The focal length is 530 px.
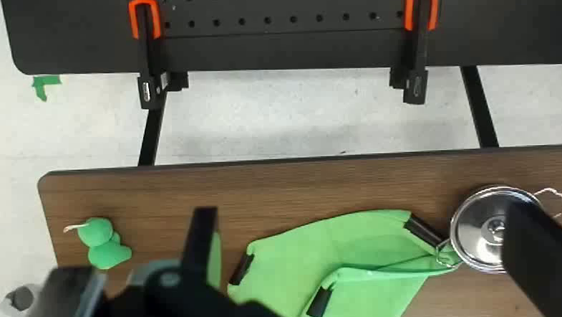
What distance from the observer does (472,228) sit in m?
0.558

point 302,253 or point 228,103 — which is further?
point 228,103

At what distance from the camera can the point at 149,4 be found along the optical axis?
513 millimetres

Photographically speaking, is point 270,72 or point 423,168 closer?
point 423,168

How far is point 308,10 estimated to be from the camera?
0.507 metres

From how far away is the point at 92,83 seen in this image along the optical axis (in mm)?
1260

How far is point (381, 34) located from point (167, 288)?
44.2 centimetres

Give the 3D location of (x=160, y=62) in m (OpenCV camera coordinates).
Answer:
(-0.123, -0.098, 0.533)

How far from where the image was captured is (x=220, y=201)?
1.975ft

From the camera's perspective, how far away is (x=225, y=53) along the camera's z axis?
532 mm

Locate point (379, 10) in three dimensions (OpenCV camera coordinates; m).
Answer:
(0.094, -0.140, 0.502)

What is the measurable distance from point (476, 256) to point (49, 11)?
1.689 feet

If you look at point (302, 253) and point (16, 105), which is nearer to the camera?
point (302, 253)

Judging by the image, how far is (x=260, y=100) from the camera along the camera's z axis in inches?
48.90

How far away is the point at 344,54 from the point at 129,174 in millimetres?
276

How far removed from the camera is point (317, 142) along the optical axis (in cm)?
126.4

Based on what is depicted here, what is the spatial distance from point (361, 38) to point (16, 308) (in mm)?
1277

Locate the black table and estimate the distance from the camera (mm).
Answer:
(275, 51), 527 mm
